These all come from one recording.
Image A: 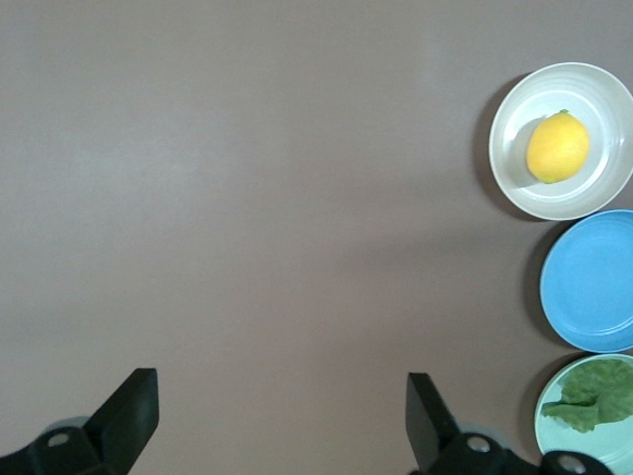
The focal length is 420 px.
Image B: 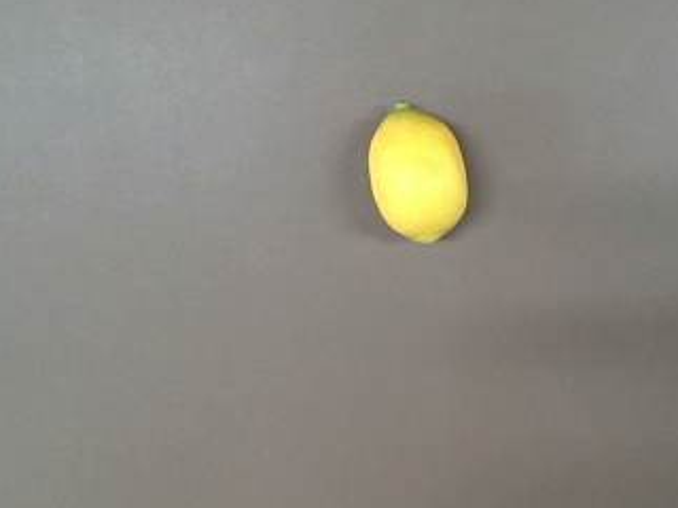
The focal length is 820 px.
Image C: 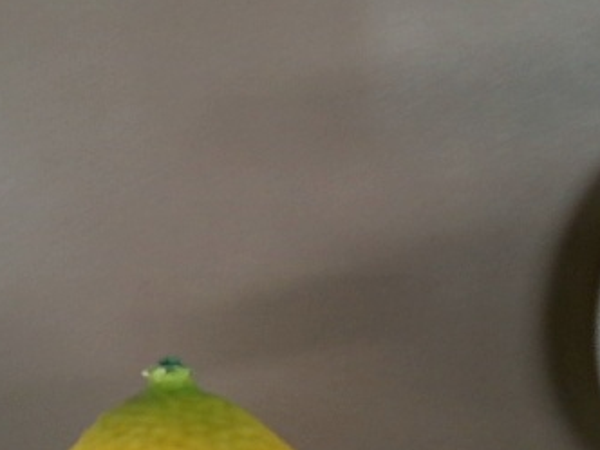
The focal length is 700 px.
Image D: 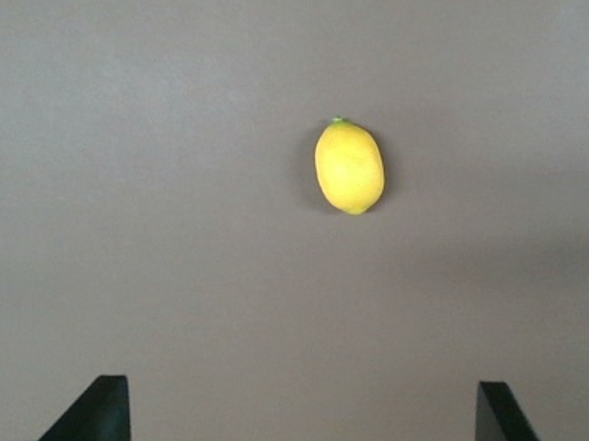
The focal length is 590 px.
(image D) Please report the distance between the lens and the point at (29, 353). roughly 0.642 metres
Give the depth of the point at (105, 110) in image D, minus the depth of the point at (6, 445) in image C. 0.316 metres
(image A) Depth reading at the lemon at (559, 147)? roughly 0.501 metres
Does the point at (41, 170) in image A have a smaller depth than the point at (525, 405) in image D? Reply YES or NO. YES
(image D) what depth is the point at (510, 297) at roughly 0.595 metres
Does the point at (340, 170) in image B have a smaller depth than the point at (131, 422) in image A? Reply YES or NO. NO
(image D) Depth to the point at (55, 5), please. roughly 0.589 metres
